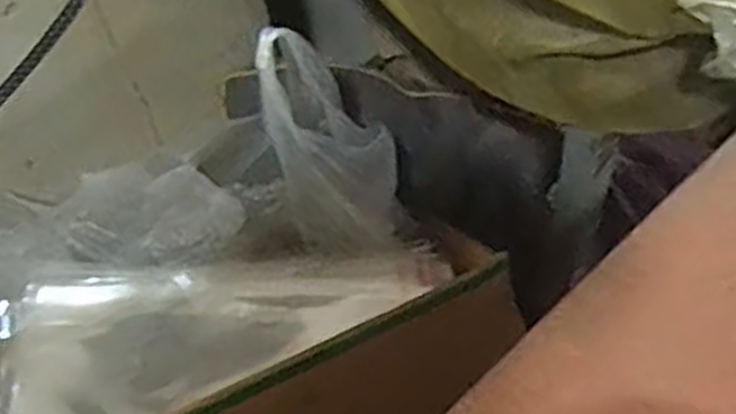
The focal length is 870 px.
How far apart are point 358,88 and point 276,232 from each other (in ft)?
0.79

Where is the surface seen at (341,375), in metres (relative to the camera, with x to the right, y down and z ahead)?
(-0.019, 0.120, 0.638)

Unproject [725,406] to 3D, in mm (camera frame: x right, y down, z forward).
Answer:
(145, 81, 359)

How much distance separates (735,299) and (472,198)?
0.59 m

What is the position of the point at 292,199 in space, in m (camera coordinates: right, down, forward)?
(-0.064, -0.007, 0.741)

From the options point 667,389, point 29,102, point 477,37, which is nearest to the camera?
point 667,389

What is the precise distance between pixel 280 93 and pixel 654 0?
0.26 meters

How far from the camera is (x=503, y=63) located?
61.4 centimetres

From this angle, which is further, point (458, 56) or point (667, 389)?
point (458, 56)

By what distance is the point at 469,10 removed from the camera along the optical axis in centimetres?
62.4

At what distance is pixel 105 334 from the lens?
2.412 ft

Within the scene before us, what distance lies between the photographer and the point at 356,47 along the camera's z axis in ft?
4.35

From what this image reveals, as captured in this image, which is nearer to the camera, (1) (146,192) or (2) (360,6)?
(1) (146,192)

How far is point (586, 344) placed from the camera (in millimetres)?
371

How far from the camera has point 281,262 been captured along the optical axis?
74.8cm

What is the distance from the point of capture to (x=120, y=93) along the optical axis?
807 mm

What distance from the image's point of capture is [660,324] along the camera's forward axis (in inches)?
14.76

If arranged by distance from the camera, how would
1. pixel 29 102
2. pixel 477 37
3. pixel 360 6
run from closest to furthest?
pixel 477 37 → pixel 29 102 → pixel 360 6

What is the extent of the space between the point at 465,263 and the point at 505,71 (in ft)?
0.51

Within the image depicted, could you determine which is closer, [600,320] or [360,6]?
[600,320]

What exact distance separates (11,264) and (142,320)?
0.12 m

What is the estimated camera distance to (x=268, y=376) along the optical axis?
2.058 ft

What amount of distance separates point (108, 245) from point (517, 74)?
0.38 m
